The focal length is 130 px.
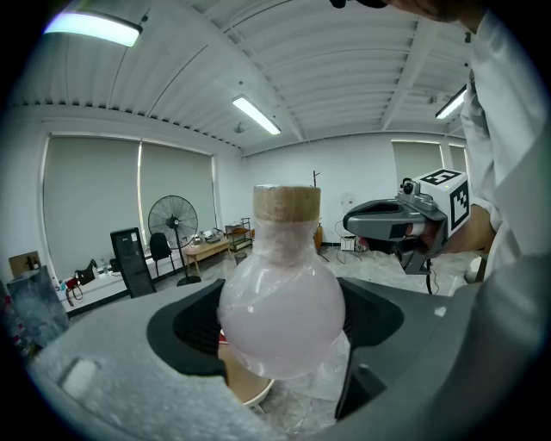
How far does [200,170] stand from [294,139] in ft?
8.058

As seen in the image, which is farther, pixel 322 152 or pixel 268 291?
pixel 322 152

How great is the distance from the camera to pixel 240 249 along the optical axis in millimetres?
3361

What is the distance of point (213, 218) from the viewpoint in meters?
3.178

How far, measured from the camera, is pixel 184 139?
215.7 cm

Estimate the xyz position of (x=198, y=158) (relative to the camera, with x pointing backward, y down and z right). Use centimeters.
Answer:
(-274.3, -145.7, -187.5)

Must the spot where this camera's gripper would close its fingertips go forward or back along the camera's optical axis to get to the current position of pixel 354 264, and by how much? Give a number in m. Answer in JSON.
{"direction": "forward", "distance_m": 1.974}

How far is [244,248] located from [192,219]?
6.069 feet

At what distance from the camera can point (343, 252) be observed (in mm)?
2665

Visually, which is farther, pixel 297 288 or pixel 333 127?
pixel 333 127

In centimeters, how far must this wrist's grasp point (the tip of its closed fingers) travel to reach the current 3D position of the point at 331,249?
319.9

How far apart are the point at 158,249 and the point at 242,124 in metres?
2.955

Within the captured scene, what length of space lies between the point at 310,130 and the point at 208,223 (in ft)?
11.115

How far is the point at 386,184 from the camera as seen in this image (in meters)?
2.301

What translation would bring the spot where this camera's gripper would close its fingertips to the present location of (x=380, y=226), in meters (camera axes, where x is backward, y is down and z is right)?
(-0.016, -0.045, 0.113)

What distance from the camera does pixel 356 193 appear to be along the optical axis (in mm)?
2609

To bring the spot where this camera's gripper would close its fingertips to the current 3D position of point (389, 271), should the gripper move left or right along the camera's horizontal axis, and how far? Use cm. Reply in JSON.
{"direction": "right", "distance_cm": 184.3}

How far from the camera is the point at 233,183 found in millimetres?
3545

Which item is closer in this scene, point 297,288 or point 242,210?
point 297,288

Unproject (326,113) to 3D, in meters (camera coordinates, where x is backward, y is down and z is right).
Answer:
(-2.002, -2.031, 0.992)

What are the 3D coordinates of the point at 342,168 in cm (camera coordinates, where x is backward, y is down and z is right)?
(-268.5, -115.3, 153.8)

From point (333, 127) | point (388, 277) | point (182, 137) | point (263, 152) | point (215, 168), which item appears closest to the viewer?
point (388, 277)

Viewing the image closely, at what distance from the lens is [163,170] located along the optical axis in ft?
6.648

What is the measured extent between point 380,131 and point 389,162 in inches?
28.23

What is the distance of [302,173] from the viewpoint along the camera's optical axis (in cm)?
312.4

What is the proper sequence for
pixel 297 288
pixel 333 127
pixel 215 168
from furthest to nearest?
pixel 215 168 > pixel 333 127 > pixel 297 288

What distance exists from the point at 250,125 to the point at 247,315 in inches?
125.61
